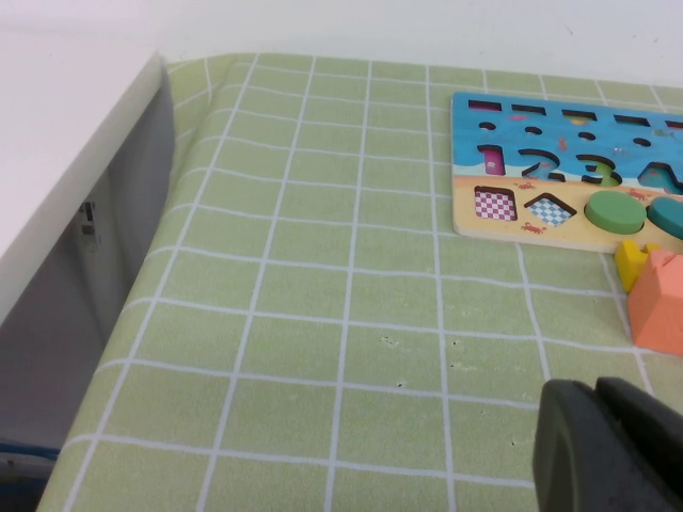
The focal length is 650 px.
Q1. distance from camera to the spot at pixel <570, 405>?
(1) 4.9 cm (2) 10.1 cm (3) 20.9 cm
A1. (2) 10.1 cm

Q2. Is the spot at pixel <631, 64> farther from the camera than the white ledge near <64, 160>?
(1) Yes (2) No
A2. (1) Yes

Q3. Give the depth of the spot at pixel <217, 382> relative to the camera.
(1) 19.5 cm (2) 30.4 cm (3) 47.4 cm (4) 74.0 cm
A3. (2) 30.4 cm

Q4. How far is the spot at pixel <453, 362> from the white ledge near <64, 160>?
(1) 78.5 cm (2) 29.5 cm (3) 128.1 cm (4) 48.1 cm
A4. (2) 29.5 cm

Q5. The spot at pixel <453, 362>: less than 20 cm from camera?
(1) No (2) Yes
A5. (1) No

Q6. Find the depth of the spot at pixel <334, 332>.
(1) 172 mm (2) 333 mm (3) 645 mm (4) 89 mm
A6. (2) 333 mm

